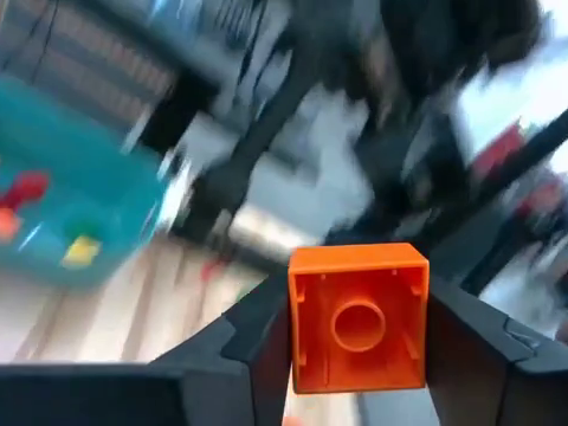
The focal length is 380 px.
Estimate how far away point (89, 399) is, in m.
0.035
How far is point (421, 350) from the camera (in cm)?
8.9
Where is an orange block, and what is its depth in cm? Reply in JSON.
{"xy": [359, 284], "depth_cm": 8.8}
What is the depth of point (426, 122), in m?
0.220
